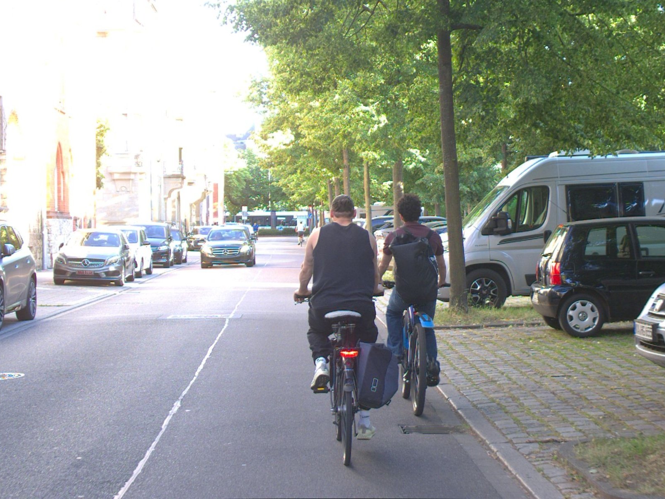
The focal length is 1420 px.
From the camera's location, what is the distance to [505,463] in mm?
9441

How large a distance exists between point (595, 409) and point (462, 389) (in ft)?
6.80

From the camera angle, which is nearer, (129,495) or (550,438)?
(129,495)

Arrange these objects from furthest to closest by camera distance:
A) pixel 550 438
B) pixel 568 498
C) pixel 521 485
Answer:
1. pixel 550 438
2. pixel 521 485
3. pixel 568 498

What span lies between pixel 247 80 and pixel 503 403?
45.8 metres

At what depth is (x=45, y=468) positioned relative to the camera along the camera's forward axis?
356 inches

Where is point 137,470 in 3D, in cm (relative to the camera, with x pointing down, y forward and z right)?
(139, 902, -123)

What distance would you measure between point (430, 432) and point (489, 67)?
1025 centimetres

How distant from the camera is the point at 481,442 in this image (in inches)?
406

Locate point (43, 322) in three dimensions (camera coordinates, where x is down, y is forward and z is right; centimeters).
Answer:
(114, 2236, -454)

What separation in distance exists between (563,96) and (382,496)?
41.1ft

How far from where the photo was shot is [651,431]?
33.3 feet

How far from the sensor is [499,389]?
508 inches

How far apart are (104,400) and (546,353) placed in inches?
216

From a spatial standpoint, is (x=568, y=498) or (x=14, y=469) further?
(x=14, y=469)

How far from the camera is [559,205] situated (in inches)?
871

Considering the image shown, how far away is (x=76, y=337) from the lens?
1945 centimetres

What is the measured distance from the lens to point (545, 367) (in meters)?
14.6

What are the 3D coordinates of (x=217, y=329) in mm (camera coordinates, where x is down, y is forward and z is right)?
(1114, 19903, -1609)

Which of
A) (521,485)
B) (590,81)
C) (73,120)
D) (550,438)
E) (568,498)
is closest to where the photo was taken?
(568,498)

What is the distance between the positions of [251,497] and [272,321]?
1341 cm

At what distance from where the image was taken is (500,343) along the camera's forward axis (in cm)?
1725
